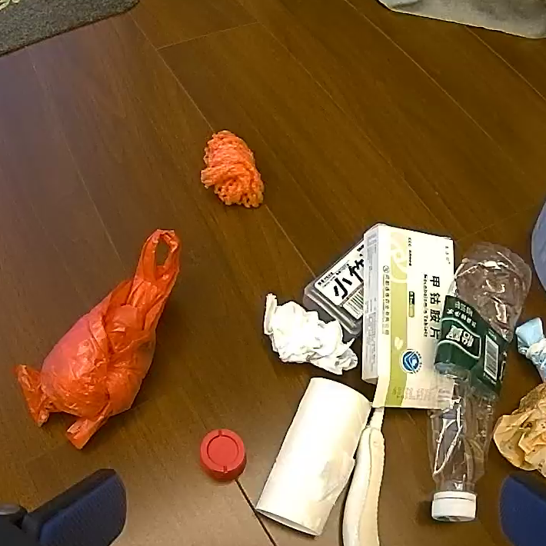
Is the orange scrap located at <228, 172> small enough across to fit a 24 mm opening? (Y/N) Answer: N
